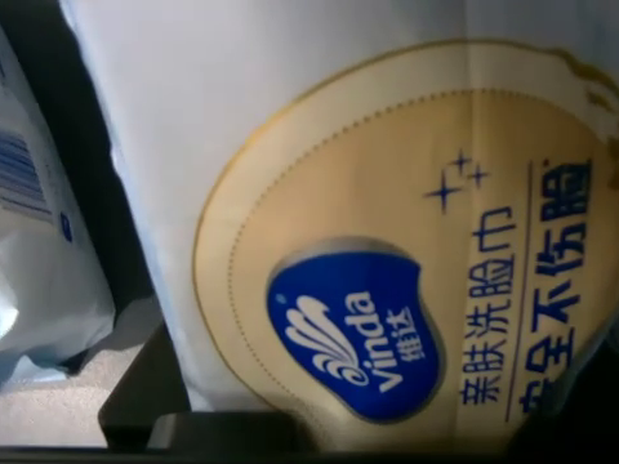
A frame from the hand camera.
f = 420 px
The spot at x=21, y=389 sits 18.2cm from the camera.
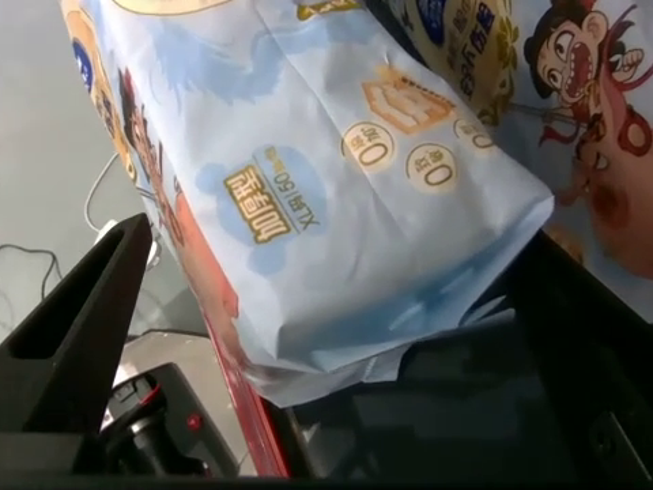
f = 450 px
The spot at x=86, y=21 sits 13.7cm from the camera.
